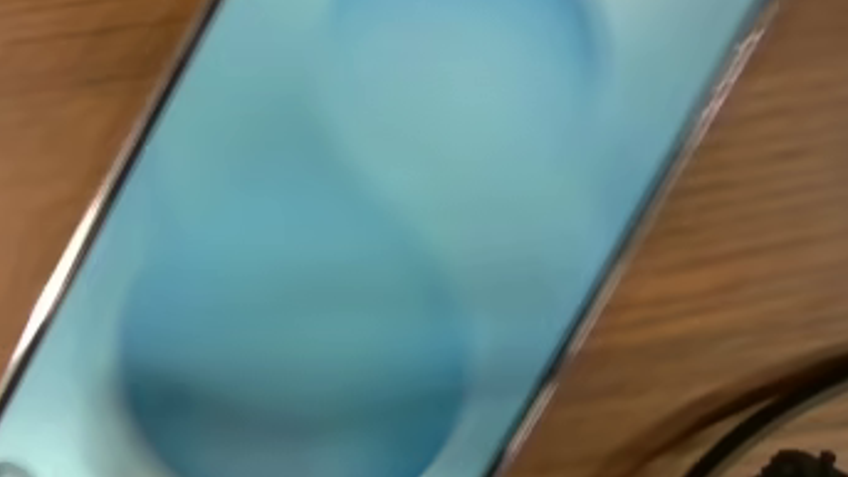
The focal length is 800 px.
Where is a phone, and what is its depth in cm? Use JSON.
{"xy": [468, 43], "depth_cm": 11.4}
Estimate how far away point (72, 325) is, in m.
0.12
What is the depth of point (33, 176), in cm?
11.9
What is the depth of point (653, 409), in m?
0.13
